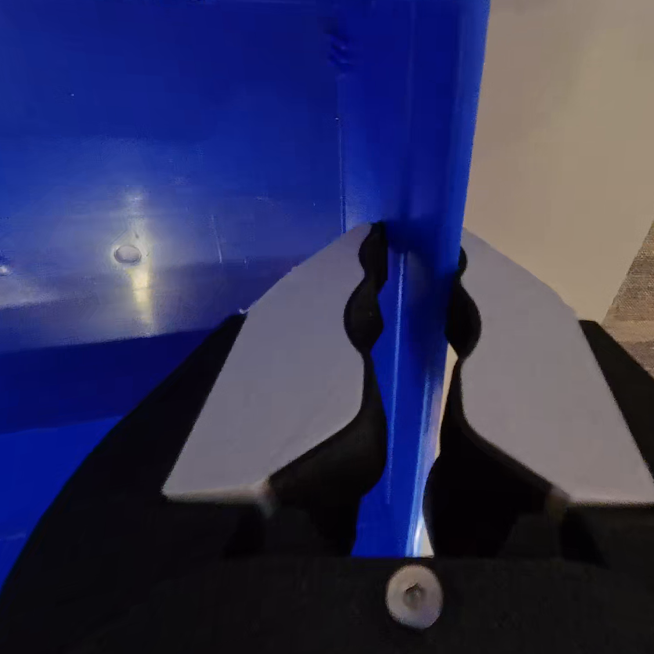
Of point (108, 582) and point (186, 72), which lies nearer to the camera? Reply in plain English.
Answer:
Between point (108, 582) and point (186, 72), the one more in the foreground is point (108, 582).
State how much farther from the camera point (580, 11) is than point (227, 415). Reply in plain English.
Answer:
From the camera, point (580, 11) is more distant than point (227, 415) by 3 inches.
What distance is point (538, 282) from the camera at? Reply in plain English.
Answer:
Point (538, 282) sits 4 inches from the camera.
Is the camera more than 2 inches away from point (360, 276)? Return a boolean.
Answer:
True
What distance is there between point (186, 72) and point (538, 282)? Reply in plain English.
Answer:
The vector from point (186, 72) to point (538, 282) has a length of 5 inches.
